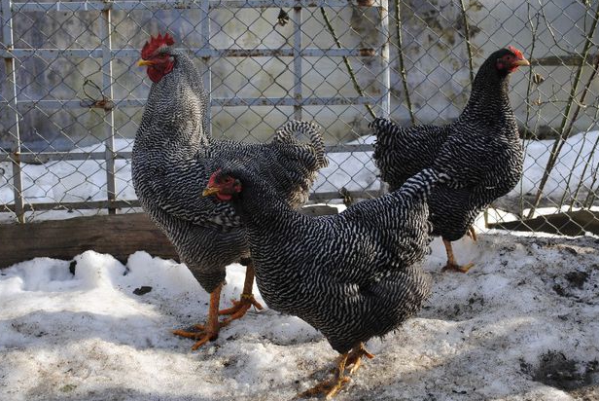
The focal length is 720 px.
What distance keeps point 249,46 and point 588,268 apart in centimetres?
352

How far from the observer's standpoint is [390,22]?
6.66m

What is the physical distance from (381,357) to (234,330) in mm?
905

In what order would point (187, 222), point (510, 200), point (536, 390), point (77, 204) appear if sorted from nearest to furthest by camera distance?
point (536, 390), point (187, 222), point (77, 204), point (510, 200)

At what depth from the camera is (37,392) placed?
332cm

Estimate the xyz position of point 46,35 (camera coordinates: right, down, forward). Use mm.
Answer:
(-2202, -1433, 6199)

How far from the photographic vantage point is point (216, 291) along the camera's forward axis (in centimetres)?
413

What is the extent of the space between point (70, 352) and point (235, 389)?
2.97ft

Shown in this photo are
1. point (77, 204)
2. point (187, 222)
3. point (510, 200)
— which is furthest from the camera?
point (510, 200)

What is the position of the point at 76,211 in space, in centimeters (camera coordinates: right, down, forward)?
(-172, 9, 551)

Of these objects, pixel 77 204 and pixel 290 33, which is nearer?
pixel 77 204

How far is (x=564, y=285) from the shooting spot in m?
4.29

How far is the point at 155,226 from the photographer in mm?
4731

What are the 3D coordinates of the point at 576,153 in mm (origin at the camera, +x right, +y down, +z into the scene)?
(2592, -442, 6721)

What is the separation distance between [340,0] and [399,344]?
7.35ft

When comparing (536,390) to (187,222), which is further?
(187,222)

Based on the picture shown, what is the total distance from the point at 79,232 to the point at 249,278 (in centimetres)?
122

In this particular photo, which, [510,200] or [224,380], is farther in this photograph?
[510,200]

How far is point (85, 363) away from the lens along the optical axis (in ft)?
11.8

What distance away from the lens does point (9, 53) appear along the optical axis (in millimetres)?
4574

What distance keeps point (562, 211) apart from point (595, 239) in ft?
2.15

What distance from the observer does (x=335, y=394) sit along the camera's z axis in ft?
11.2

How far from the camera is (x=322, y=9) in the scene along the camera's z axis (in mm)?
4827
